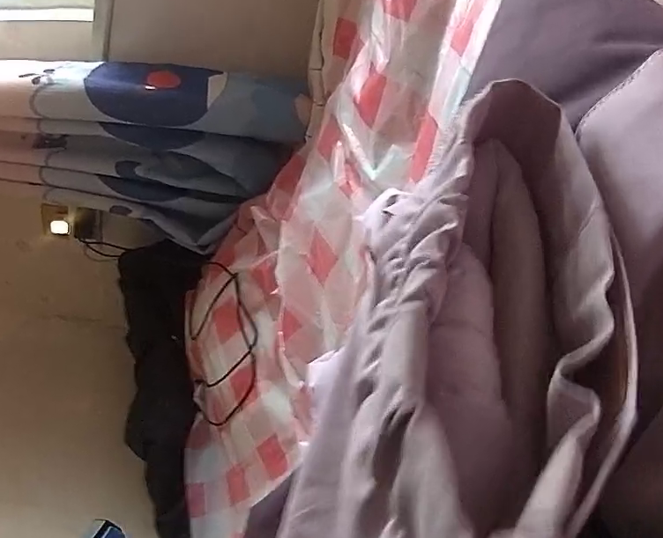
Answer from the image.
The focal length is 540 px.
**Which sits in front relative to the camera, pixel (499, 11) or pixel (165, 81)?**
pixel (499, 11)

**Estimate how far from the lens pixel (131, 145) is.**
roughly 90 centimeters

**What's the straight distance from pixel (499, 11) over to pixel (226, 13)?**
roughly 76 centimeters

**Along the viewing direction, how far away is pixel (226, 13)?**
roughly 83 centimeters

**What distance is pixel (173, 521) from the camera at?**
roughly 82 centimeters

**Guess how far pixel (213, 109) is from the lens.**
roughly 84 centimeters

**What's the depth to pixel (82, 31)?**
roughly 87 centimeters

